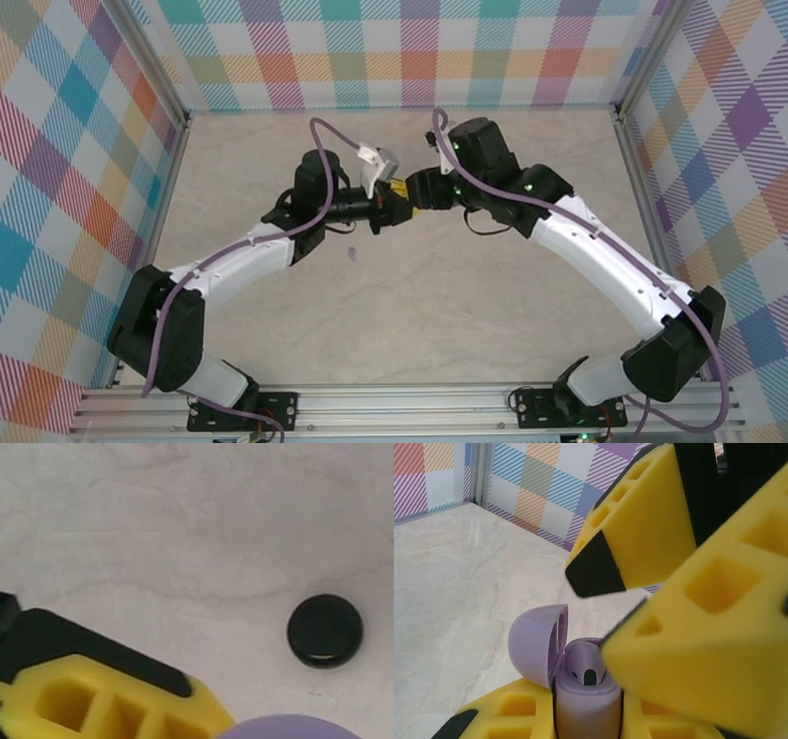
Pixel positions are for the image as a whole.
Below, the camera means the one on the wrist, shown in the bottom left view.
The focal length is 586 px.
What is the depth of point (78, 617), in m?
0.453
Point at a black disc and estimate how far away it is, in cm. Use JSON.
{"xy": [323, 631], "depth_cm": 37.3}
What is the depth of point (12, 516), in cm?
51.2
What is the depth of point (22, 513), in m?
0.510
